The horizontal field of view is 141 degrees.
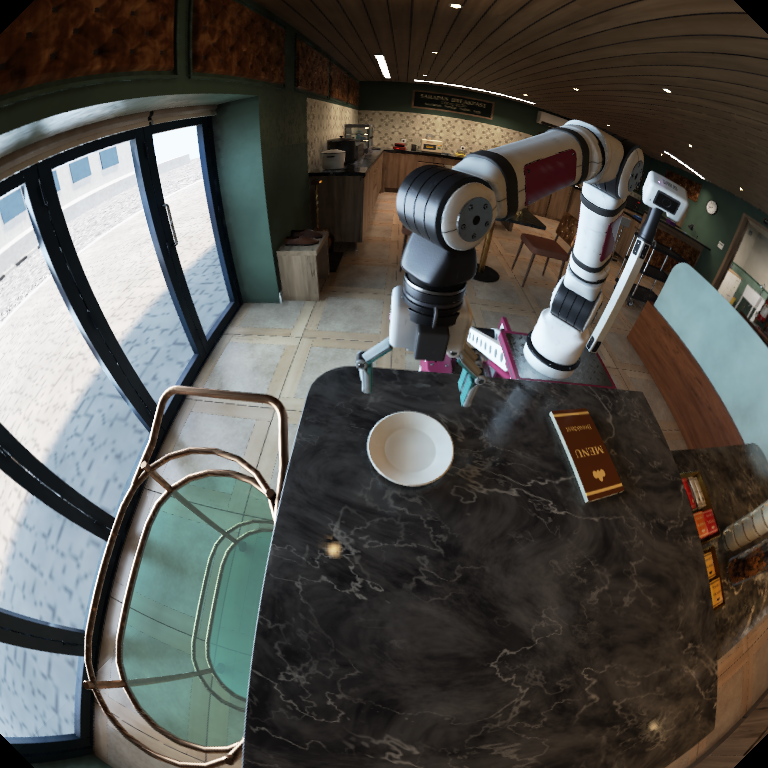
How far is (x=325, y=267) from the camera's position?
104.80 inches

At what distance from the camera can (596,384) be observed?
73.9cm

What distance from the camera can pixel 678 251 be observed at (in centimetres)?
347.0

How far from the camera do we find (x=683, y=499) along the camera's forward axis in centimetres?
35.9

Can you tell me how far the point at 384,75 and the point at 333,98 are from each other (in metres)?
1.646

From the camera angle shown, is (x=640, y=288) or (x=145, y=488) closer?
(x=145, y=488)

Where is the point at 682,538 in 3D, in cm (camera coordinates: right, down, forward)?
(50.8, 26.3, 31.0)

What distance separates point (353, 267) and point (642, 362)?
9.764 ft

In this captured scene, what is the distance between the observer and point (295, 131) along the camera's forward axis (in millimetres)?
1967

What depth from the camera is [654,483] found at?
1.271 ft

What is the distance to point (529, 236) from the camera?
2.755 meters

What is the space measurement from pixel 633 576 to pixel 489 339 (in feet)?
3.000

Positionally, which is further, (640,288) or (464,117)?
(464,117)

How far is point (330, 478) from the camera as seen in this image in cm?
39.7

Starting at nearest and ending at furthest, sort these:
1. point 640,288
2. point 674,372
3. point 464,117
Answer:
1. point 674,372
2. point 640,288
3. point 464,117

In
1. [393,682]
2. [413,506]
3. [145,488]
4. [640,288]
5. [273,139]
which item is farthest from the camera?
[640,288]

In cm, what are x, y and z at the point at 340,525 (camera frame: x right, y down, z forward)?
(-5.3, 17.3, 35.4)

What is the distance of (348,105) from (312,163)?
230.5 cm

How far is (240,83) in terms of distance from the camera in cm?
101.4

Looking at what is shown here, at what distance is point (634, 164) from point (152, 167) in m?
1.904

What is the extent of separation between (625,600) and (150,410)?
78.08 inches

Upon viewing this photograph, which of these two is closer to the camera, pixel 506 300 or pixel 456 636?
pixel 456 636

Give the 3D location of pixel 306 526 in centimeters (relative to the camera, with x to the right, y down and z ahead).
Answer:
(-9.5, 17.5, 34.9)
